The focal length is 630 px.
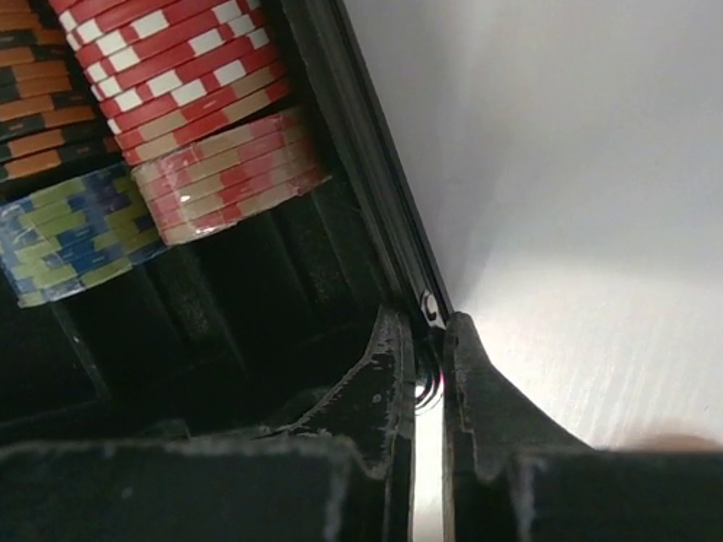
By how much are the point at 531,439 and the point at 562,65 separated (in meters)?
0.099

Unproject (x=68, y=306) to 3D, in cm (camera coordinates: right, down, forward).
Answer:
(-7.9, 0.9, 18.2)

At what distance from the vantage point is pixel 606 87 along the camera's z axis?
0.139 meters

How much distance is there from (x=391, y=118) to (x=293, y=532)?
0.445 feet

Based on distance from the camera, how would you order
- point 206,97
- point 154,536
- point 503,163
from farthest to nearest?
1. point 503,163
2. point 206,97
3. point 154,536

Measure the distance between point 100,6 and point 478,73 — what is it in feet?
0.267

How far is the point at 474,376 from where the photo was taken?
0.099 meters

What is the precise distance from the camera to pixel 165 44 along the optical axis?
0.127 m

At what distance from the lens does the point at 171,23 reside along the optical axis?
4.96 inches

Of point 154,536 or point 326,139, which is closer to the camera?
point 154,536

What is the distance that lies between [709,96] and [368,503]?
133 millimetres

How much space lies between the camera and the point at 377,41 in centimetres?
15.1

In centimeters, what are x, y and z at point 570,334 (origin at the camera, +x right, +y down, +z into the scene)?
(5.7, 1.7, 16.5)

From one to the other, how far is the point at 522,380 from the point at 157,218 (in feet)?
0.344

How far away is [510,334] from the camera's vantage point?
17.0cm

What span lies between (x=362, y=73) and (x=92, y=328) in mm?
105

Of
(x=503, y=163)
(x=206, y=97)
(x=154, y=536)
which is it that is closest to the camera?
(x=154, y=536)

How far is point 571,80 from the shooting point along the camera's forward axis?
0.141 meters

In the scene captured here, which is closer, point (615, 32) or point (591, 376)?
point (615, 32)

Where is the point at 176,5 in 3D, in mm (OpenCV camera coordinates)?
(-36, -52, 125)

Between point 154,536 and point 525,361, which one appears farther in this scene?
point 525,361

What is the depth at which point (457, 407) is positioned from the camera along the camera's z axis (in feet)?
0.290

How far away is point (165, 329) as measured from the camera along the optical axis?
0.610 feet
